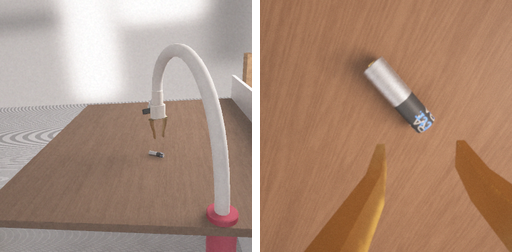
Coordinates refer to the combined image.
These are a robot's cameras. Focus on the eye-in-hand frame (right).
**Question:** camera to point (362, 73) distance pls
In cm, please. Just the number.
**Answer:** 18.8

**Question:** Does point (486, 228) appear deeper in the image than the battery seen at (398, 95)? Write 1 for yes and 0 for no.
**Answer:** 1

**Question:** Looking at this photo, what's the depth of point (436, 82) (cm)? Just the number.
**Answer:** 18.5

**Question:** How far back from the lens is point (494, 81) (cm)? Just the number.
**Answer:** 18.1

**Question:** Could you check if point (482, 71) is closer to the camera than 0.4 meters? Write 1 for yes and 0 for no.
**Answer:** 1

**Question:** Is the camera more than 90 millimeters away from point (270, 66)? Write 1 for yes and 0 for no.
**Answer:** 1

